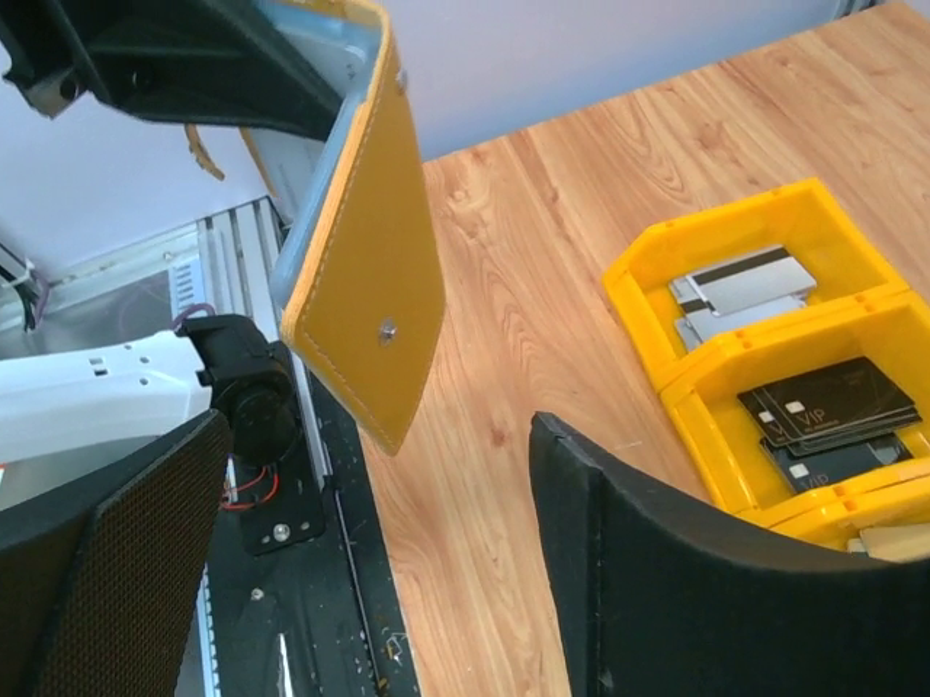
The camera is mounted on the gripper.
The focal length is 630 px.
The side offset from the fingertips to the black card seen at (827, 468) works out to 0.313 m to the right.
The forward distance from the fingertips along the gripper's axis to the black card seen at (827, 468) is 0.143 m.
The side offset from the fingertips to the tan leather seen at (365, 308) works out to 0.003 m to the left.
